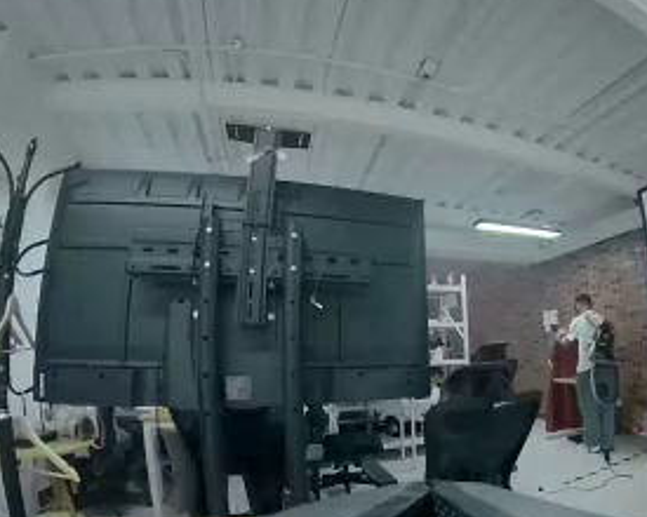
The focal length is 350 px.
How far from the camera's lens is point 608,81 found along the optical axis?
71.05 inches

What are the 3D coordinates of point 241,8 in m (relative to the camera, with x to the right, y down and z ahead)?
(-0.513, -1.364, 1.856)

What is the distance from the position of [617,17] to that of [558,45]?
0.388 meters

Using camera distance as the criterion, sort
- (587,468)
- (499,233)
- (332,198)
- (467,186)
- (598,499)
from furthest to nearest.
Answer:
(499,233) > (467,186) > (587,468) > (598,499) > (332,198)

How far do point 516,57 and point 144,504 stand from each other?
394.2 centimetres

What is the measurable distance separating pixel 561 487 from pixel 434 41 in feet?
10.405

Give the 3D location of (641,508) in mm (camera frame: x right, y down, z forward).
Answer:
(1866, 1540, 1251)

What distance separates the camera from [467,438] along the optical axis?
36.10 inches

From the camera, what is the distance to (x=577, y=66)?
5.886ft

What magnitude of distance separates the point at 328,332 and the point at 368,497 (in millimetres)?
877

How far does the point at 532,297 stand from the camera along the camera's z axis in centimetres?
401.7

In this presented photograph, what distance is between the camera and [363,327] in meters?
0.973

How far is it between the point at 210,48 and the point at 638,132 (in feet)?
10.497

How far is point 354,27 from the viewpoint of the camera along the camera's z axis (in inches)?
75.98

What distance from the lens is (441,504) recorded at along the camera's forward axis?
84 millimetres

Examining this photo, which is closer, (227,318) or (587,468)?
(227,318)

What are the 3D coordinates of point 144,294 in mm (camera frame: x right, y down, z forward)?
(-468, 83, 934)

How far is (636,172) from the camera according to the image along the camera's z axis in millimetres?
2618

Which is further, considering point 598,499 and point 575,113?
point 575,113

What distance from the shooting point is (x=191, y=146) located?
118.88 inches

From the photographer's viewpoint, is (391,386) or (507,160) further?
(507,160)

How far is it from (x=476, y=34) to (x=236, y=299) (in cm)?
197.1

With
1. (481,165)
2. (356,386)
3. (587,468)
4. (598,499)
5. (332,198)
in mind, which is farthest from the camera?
(481,165)
